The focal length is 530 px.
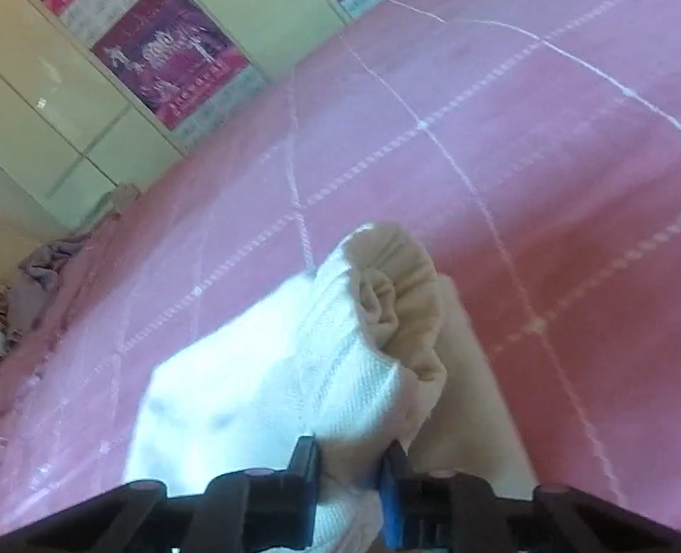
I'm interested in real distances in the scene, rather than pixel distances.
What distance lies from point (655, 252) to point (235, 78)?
5.849ft

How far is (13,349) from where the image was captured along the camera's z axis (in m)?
1.131

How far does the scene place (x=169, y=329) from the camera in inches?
23.12

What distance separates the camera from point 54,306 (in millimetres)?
1177

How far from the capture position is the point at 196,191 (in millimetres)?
993

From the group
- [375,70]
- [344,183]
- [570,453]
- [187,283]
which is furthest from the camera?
[375,70]

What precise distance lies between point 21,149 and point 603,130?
209.3 cm

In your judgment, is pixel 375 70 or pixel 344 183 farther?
pixel 375 70

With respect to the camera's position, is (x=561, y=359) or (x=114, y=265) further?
(x=114, y=265)

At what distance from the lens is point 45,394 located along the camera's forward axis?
77.3 cm

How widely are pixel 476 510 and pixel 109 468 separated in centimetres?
50.4

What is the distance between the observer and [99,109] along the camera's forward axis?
1.769 metres

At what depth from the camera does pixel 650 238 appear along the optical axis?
9.86 inches

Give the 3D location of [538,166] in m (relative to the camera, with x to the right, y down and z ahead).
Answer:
(0.142, -0.082, 0.360)

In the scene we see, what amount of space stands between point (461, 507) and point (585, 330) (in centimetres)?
19.2

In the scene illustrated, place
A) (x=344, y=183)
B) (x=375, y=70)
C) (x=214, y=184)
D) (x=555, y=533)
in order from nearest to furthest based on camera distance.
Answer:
(x=555, y=533), (x=344, y=183), (x=375, y=70), (x=214, y=184)

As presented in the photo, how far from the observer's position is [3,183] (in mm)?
1773

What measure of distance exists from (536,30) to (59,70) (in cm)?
177.5

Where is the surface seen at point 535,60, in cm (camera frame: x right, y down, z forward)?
(18.5, -21.3, 45.7)

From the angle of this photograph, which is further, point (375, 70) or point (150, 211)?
point (150, 211)

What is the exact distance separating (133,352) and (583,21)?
25.02 inches

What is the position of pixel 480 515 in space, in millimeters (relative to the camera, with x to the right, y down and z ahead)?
(23, 38, 77)

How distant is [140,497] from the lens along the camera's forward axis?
82 mm
